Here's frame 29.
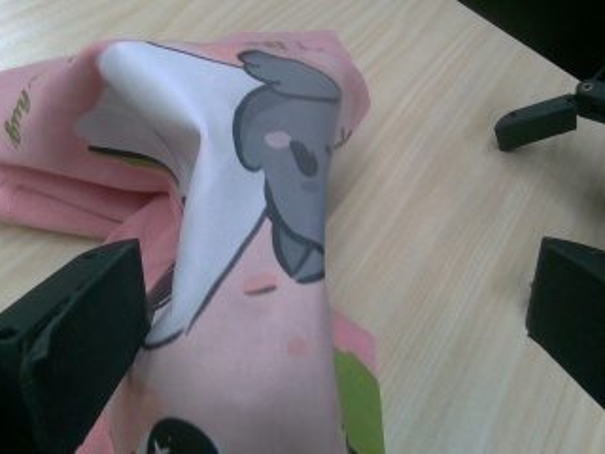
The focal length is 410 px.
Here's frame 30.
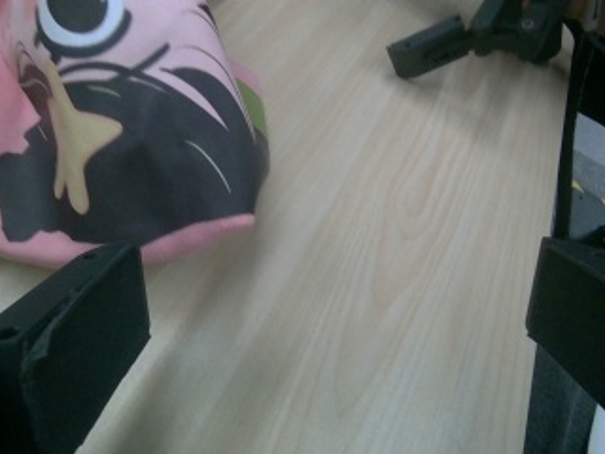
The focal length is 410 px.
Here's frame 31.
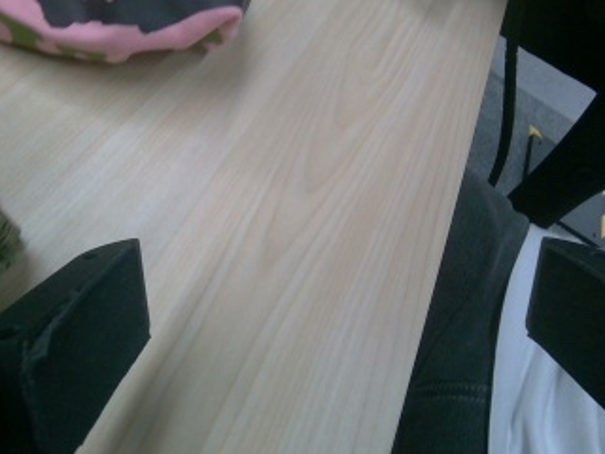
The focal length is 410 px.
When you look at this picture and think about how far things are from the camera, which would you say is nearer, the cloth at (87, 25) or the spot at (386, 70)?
The cloth at (87, 25).

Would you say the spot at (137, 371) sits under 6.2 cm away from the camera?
Nope.

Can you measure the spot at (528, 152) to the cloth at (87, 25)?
151.2 cm.

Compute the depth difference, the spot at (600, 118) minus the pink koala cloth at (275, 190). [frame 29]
12.4 cm.

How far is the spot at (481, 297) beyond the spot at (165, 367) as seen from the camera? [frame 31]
14.5 cm.

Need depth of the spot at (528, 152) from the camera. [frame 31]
139.0 cm.

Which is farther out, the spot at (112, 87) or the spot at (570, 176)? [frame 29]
The spot at (570, 176).

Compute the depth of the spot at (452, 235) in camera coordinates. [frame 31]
29.3 cm.

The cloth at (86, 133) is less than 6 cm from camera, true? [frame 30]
Nope.

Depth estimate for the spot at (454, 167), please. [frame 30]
22.0 cm.

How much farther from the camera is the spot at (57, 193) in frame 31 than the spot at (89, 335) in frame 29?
7.6 cm.

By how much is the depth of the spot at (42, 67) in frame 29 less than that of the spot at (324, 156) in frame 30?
5.9 cm.

